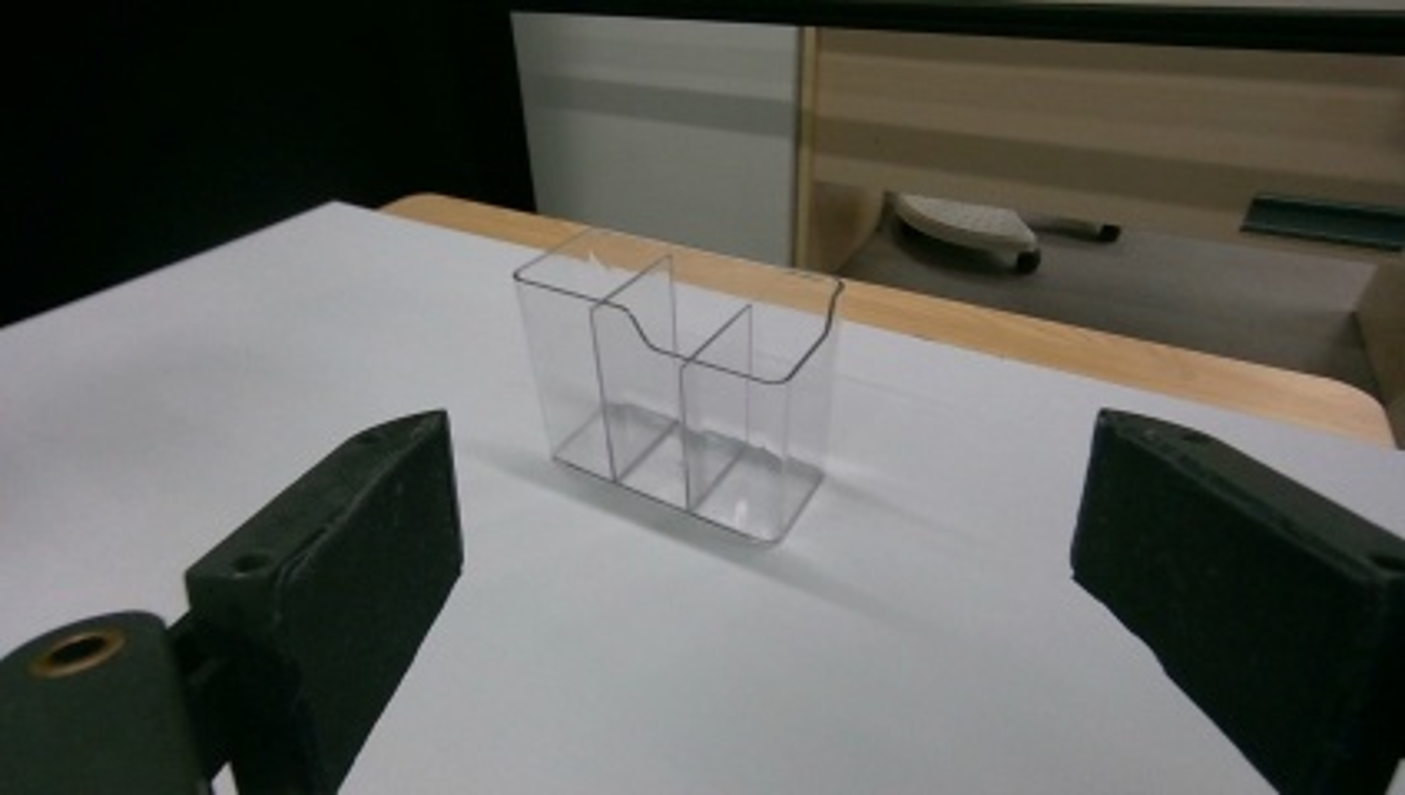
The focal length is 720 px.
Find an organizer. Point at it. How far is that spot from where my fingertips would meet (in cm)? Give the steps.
Where the fingertips would meet: at (757, 439), depth ≈ 11.2 cm
Organizer: at (661, 432), depth ≈ 30.1 cm
Forward = object depth − fingertip depth = 30.1 − 11.2 = 18.9 cm
Right of the fingertips ≈ -2.5 cm
Down from the fingertips ≈ 0.8 cm
Straight-line distance = √(forward² + right² + down²) = √(18.9² + (-2.5)² + 0.8²) = 19.1 cm
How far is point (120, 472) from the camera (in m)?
0.359
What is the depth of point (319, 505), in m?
0.071
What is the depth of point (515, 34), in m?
1.640
